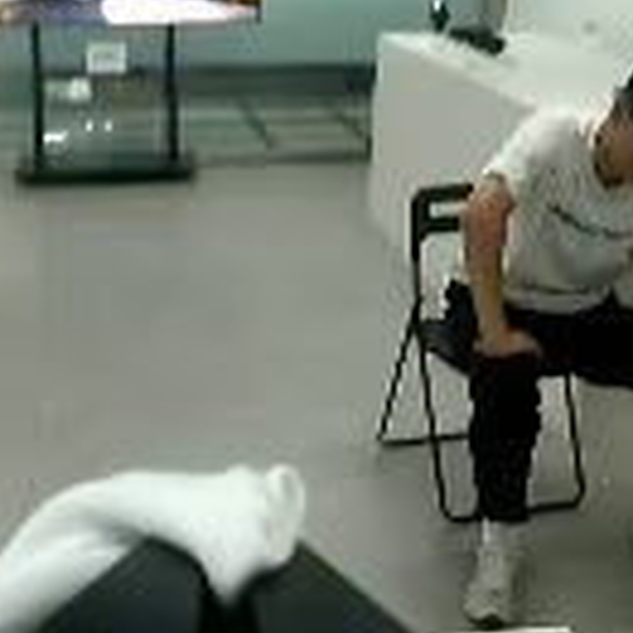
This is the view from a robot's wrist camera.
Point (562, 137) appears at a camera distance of 222.1 centimeters.
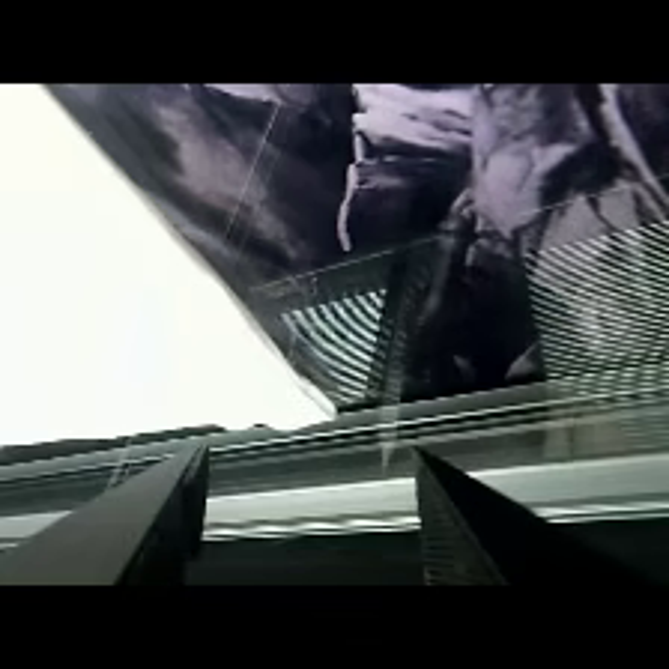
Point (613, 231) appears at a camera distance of 18.9 centimeters.
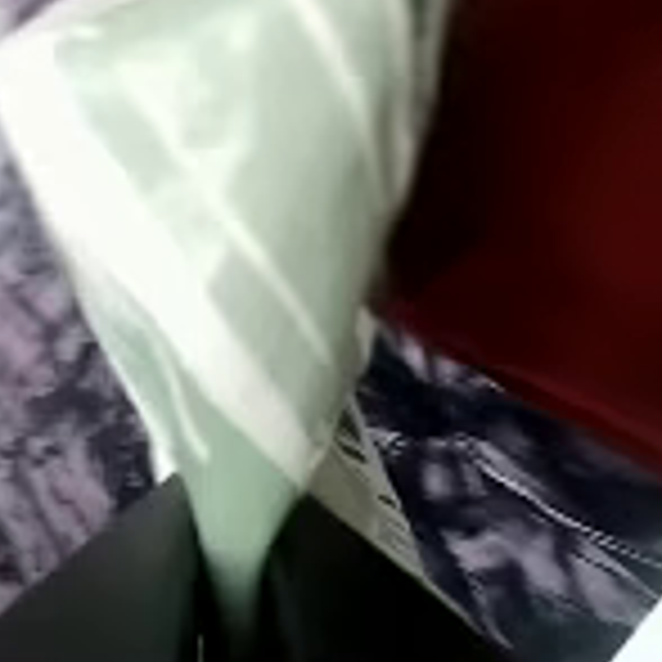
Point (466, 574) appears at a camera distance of 53.8 centimeters.
